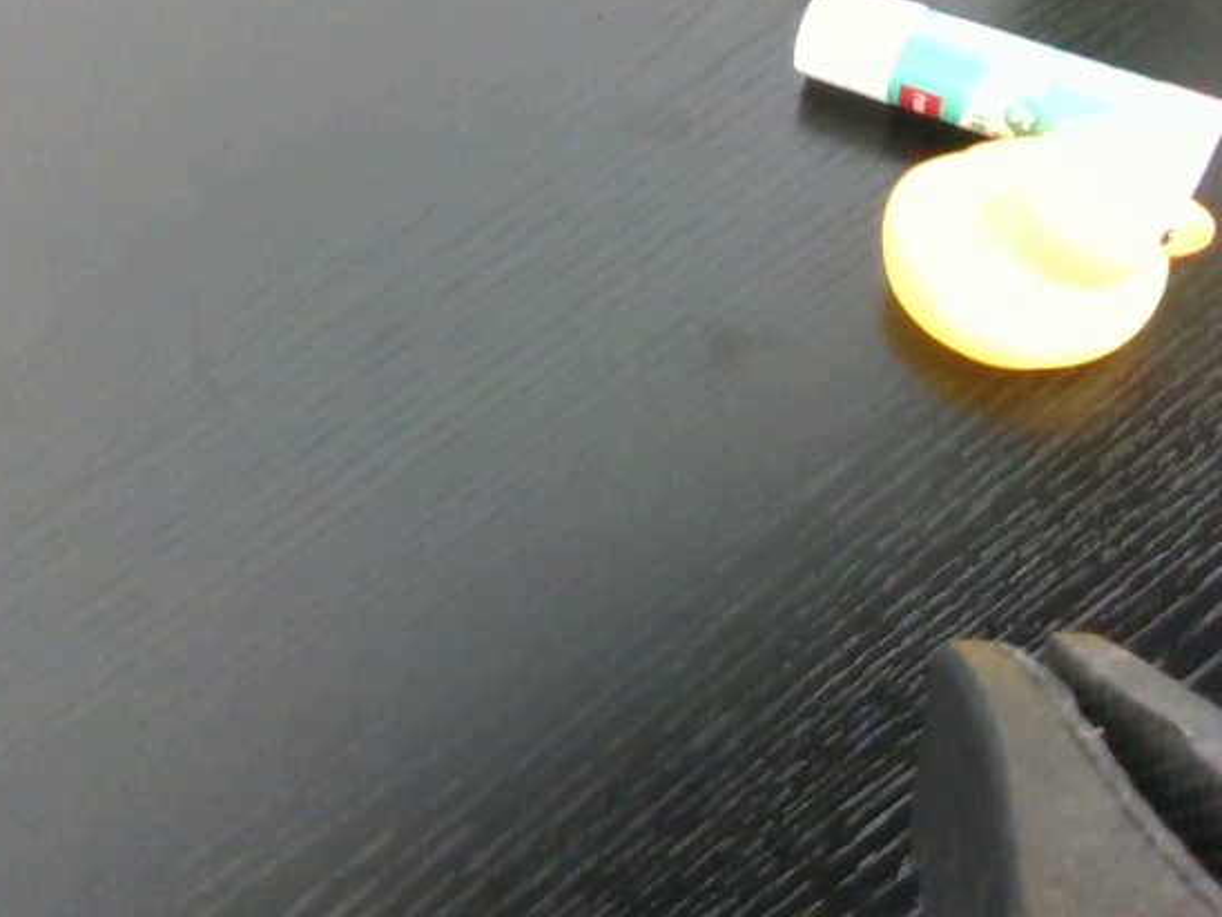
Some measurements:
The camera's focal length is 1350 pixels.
The duck at x=1031, y=253 or the glue stick at x=877, y=45: which one is nearer the camera?

The duck

How wide does the hand have to open to take the duck at x=1031, y=253? No need to be exact.

48 mm

Any idea how far the glue stick at x=877, y=45 is from the duck at x=1031, y=253? No need to be exact.

61 mm

